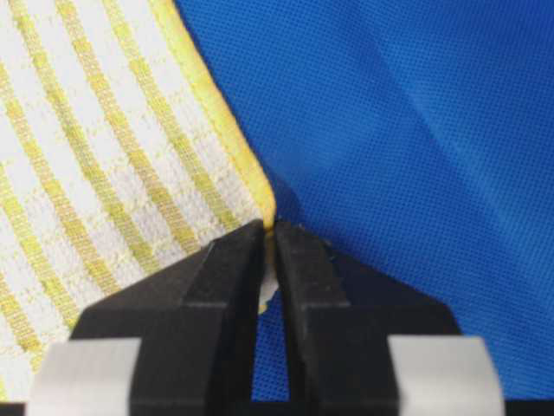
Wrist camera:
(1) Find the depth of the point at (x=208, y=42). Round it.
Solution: It's about 17 centimeters away.
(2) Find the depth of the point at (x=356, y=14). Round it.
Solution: It's about 17 centimeters away.
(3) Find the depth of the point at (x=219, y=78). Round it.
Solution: It's about 16 centimeters away.
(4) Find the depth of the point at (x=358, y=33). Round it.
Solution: It's about 17 centimeters away.
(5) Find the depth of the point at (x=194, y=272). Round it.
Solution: It's about 11 centimeters away.
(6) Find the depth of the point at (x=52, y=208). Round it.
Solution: It's about 16 centimeters away.
